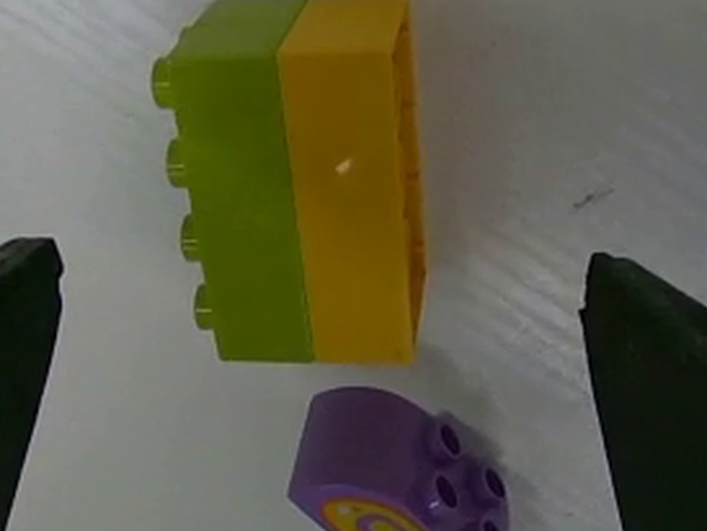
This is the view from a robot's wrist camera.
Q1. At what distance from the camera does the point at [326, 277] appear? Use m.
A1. 0.186 metres from the camera.

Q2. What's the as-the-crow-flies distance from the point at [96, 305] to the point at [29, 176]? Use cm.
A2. ~3.5 centimetres

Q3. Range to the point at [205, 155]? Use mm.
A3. The camera is 176 millimetres from the point at [205, 155].

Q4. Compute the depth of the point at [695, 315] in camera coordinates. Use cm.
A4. Around 11.5 centimetres.

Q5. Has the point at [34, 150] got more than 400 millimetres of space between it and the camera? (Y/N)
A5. N

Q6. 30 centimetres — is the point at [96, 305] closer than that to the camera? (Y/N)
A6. Y

